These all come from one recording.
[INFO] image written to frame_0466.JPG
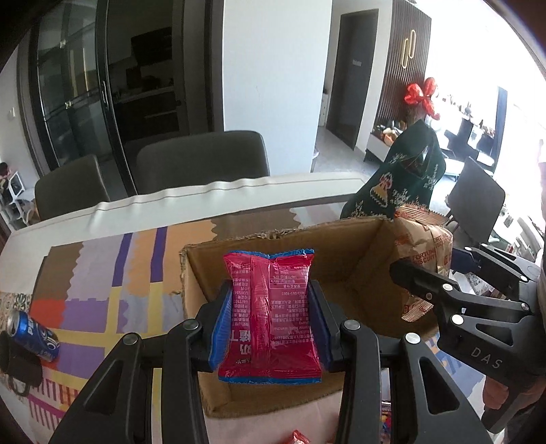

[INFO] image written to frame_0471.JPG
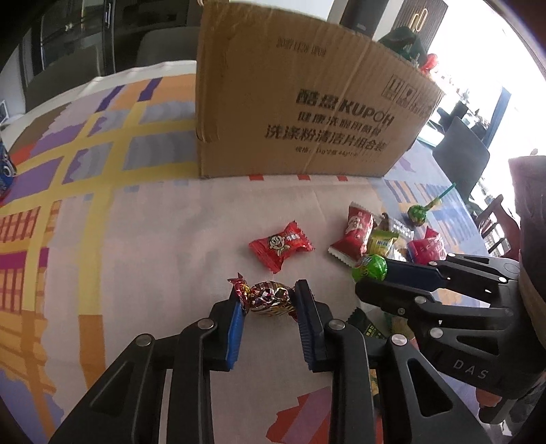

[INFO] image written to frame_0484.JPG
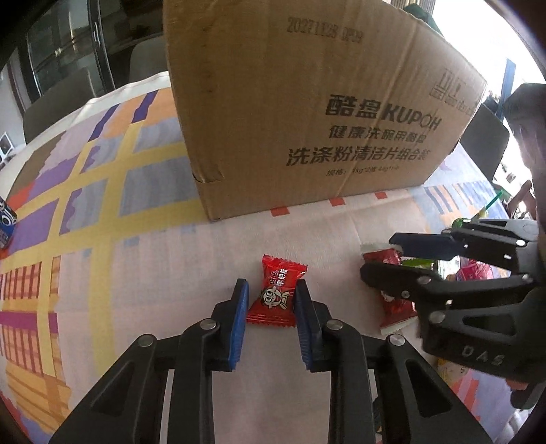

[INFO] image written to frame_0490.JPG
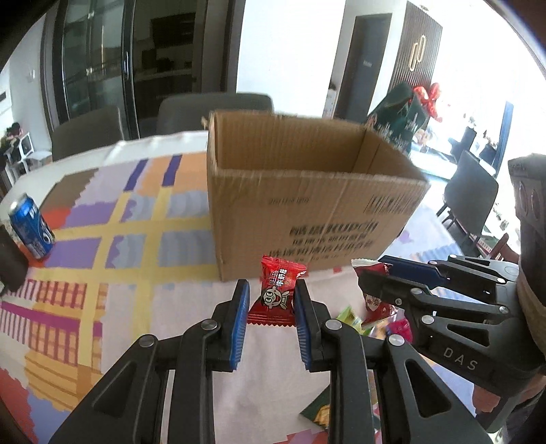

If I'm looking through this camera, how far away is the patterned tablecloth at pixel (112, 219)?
About 11.2 inches.
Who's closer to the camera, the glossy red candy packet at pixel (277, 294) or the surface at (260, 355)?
The glossy red candy packet at pixel (277, 294).
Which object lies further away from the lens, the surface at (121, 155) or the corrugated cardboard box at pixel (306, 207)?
The surface at (121, 155).
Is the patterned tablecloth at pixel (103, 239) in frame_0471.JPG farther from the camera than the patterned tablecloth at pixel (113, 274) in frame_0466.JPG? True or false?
False.
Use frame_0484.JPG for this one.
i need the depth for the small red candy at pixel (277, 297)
About 4.4 inches.
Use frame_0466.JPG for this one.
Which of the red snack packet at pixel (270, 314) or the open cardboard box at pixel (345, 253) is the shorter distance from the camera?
The red snack packet.
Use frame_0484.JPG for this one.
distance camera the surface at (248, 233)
About 5.7 inches.
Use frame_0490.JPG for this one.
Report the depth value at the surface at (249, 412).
About 5.7 inches.
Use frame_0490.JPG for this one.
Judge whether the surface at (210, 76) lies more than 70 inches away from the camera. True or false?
False.
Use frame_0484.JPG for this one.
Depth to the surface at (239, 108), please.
About 3.0 inches.
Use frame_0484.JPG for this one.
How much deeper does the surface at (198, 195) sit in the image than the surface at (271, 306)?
About 1.9 inches.
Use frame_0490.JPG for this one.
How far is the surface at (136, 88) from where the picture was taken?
About 82.7 inches.
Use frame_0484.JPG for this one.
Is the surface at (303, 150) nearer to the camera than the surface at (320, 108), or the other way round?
The surface at (320, 108).
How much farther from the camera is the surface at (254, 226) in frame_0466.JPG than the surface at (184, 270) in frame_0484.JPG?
11.6 inches.
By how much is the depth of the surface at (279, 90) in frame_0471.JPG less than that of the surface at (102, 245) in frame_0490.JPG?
5.1 inches.
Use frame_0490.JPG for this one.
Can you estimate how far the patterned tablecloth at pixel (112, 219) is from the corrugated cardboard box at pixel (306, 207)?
About 12.6 inches.
